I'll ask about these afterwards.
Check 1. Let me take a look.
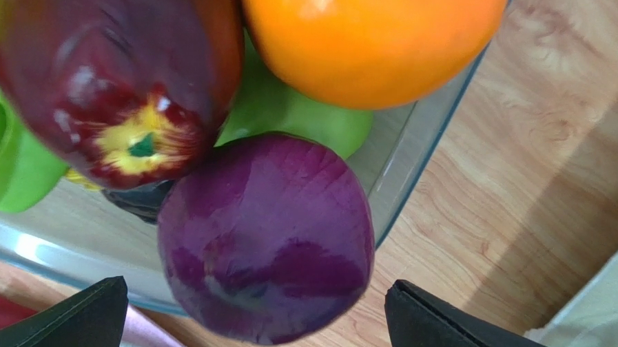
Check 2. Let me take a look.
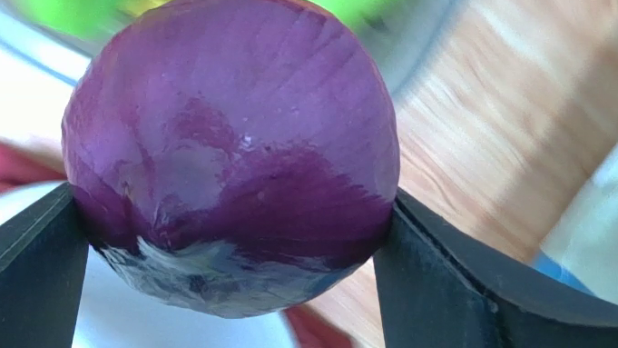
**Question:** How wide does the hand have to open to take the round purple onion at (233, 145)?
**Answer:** 6.8 cm

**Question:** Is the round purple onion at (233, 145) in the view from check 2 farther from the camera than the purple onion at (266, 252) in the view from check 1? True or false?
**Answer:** False

